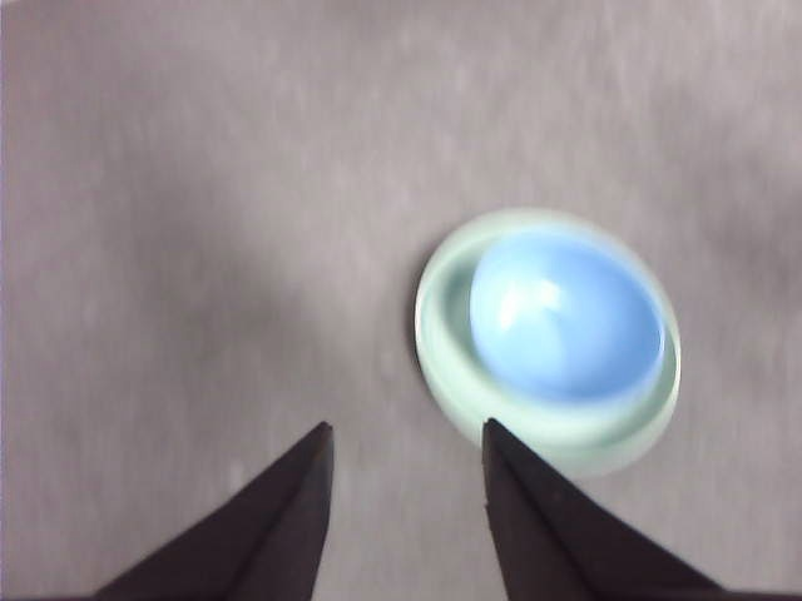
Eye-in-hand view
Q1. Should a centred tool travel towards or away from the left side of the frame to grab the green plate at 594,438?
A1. Away from

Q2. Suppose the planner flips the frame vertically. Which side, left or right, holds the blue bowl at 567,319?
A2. Right

